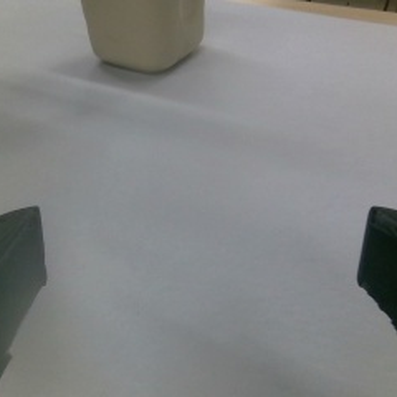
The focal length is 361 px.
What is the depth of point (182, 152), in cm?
21.8
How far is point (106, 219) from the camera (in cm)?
18.3
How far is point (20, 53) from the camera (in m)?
0.344
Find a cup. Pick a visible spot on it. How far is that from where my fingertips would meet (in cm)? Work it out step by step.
Where the fingertips would meet: at (196, 219), depth ≈ 11.2 cm
Cup: at (144, 30), depth ≈ 26.1 cm
Forward = object depth - fingertip depth = 26.1 - 11.2 = 14.9 cm
Right of the fingertips ≈ -2.6 cm
Down from the fingertips ≈ -12.9 cm
Distance = sqrt(forward^2 + right^2 + down^2) = sqrt(14.9^2 + (-2.6)^2 + (-12.9)^2) = 19.9 cm
